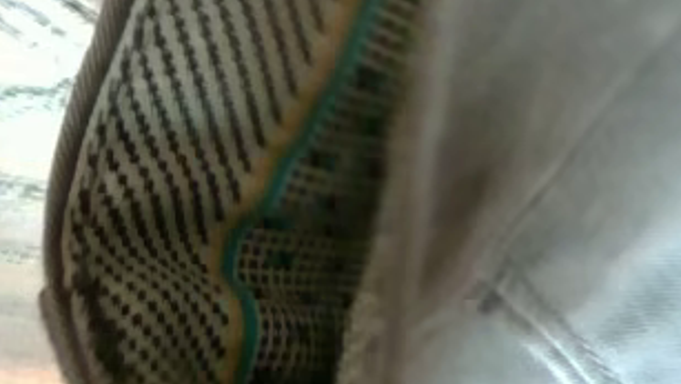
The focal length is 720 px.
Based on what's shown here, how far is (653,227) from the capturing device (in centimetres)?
10.5

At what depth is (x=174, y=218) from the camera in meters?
0.090

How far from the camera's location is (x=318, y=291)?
100 mm

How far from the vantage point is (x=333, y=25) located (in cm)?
8.1

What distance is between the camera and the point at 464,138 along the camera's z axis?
9.3cm

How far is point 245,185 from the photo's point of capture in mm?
90

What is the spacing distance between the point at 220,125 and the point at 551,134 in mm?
42

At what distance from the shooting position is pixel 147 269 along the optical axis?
91mm

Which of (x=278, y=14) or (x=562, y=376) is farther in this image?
(x=562, y=376)

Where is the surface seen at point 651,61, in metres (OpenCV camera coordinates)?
(0.038, -0.016, 0.087)

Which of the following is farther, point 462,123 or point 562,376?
point 562,376

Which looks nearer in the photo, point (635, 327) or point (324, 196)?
point (324, 196)

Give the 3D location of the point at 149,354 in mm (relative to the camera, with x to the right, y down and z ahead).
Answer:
(-24, 21, 91)

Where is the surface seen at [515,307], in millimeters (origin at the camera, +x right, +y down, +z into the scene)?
(27, 18, 112)

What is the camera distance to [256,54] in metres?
0.081

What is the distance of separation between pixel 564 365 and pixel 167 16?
0.278 feet

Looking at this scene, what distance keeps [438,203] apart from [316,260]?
0.018m

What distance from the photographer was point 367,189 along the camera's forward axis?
9.6 cm

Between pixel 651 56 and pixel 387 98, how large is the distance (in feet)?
0.105

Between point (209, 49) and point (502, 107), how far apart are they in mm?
37
